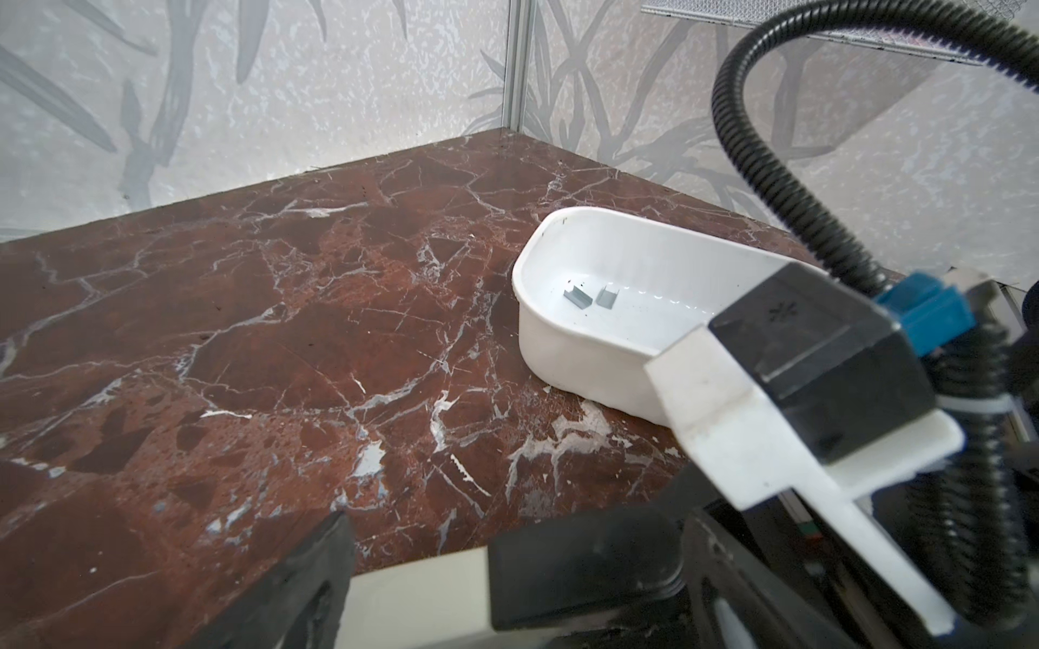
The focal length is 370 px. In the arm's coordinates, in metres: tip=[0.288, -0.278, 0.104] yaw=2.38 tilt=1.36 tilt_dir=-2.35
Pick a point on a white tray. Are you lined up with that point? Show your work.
White tray: pixel (679, 273)
Where the gripper would land if lowered straight down: (508, 570)
Offset right in the picture ≈ 0.153 m
Offset up in the picture ≈ 0.234 m
Picture right, in the arm's axes = (cos(yaw), sin(yaw)) = (cos(2.38), sin(2.38)) = (-0.724, 0.690)
Picture up, in the arm's axes = (-sin(yaw), cos(yaw)) = (-0.690, -0.724)
Move = offset right · picture right + offset up · picture up = 0.153 · (-0.724, 0.690) + 0.234 · (-0.690, -0.724) = (-0.272, -0.064) m
Target = tip + move = (0.288, -0.278) + (-0.272, -0.064) = (0.016, -0.342) m
Distance to move = √((-0.272)² + (-0.064)²) = 0.279 m
Lined up (within 0.02 m)? 0.279 ≥ 0.02, so no
